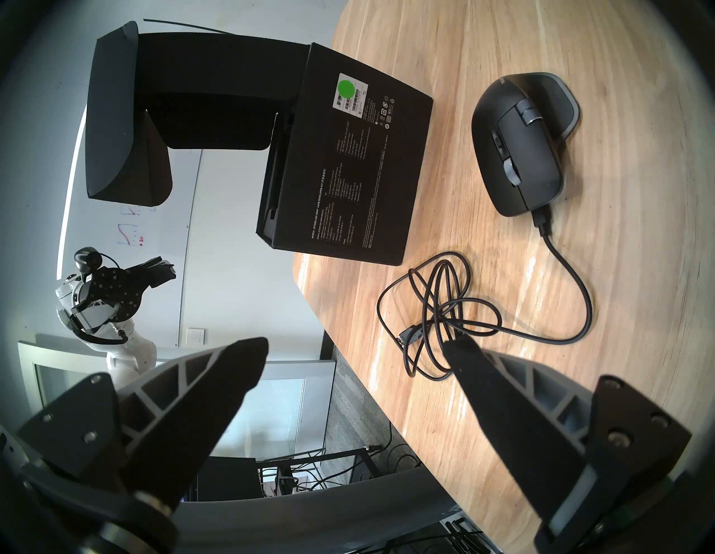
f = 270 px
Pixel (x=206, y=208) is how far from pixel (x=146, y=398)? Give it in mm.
About 2088 millimeters.
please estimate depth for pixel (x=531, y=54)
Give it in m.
0.188 meters.
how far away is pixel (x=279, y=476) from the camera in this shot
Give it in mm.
Its depth is about 1216 millimeters.
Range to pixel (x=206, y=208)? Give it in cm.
184.0 centimeters or so.
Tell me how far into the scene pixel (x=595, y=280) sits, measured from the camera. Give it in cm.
Close to 14.4 centimeters.
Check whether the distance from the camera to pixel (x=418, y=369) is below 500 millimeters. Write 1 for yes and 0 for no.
1
